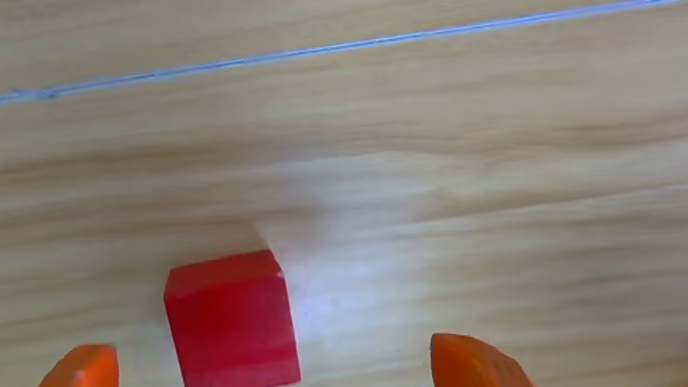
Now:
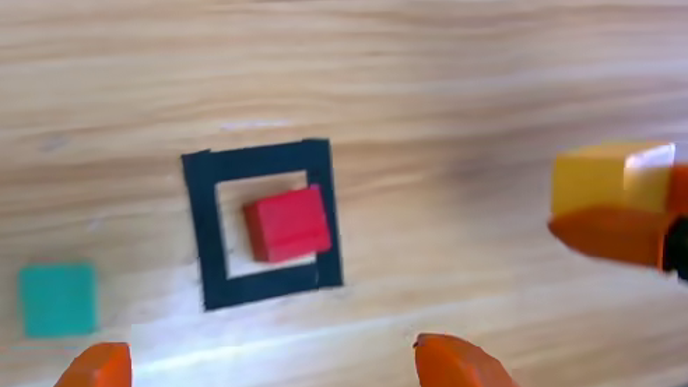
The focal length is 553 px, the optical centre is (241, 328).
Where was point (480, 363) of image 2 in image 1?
on the gripper
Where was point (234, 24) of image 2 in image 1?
[367, 258]
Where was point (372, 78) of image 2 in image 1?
[584, 317]
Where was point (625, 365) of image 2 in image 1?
out of view
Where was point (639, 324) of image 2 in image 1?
out of view
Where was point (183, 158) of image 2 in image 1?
out of view
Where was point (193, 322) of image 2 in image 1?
out of view
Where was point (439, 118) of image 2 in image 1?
[685, 363]
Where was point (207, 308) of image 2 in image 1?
out of view
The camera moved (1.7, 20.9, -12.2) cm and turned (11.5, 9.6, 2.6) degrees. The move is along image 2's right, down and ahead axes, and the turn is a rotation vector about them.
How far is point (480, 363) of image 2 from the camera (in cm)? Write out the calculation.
Same point in image 1: it moves with the camera, so can't triangulate
Estimated depth ≈ 11.8 cm
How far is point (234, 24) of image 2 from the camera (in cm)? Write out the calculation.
Same point in image 1: (367, 258)
Lens distortion: small
Corrected for the turn = (367, 258) rotated by (-11.5, -9.6, -2.6) degrees = (271, 367)
Shift in y = 367 - 24 = 343 px
Pixels from centre = 367 - 328 = 39 px
Depth = (focal length · move down - pixels from centre · move ahead) / shift = (553 · 20.9 - 39 · (-12.2)) / 343 = (11557.7 - (-475.8)) / 343 = 12033.5 / 343 = 35.1 cm
